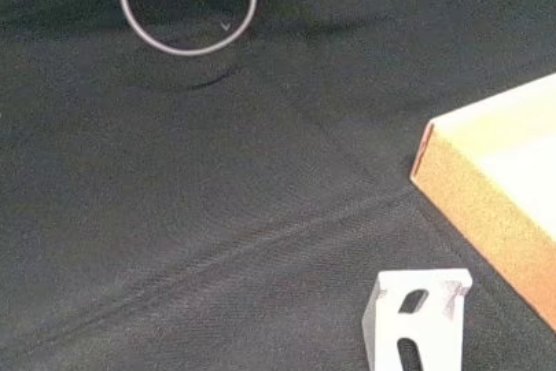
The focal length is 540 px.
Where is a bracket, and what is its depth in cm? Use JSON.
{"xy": [412, 319], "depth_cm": 22.9}
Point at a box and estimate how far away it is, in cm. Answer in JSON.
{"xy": [537, 171], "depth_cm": 29.3}
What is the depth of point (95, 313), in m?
0.247
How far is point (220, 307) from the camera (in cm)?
24.8
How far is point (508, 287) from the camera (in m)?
0.250
